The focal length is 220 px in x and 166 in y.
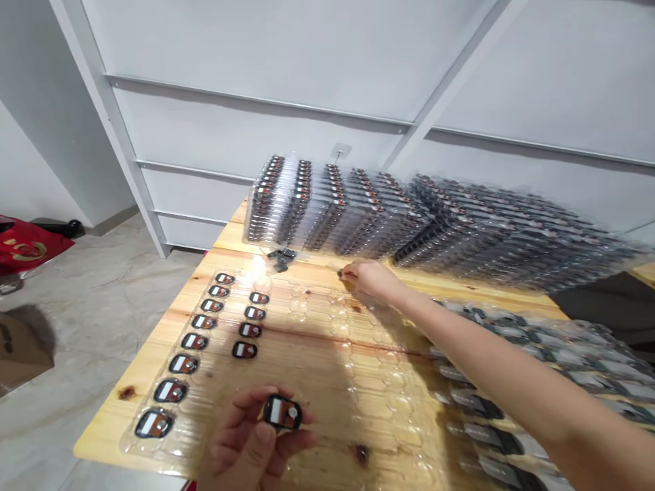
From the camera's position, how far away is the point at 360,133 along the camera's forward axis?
0.703 meters

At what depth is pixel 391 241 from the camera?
50.3cm

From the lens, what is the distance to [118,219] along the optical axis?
1.152m

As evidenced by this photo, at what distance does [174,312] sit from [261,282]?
0.523 feet

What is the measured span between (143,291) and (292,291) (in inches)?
42.64

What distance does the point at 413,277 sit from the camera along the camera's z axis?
0.571 meters

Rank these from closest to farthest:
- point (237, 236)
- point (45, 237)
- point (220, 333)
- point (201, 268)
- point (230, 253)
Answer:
1. point (220, 333)
2. point (201, 268)
3. point (230, 253)
4. point (237, 236)
5. point (45, 237)

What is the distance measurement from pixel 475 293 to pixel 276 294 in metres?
0.449

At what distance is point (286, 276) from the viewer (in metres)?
0.430

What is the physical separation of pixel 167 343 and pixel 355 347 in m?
0.282

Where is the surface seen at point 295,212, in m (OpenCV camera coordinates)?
(-0.064, -0.086, 0.424)

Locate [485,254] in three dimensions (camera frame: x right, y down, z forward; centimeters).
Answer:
(29.5, 2.3, 53.1)

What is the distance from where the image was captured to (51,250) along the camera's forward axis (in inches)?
34.25

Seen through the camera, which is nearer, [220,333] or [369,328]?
[220,333]

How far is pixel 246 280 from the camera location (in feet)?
1.259

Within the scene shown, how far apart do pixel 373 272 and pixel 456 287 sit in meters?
0.279

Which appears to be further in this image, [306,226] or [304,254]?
[304,254]

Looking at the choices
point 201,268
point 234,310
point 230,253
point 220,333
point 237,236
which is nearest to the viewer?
point 220,333

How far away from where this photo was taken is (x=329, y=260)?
1.716ft

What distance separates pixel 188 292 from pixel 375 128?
0.761m

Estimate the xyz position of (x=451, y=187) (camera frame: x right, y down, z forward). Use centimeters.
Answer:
(28.1, -18.3, 62.5)

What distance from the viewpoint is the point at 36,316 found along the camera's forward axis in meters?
0.691
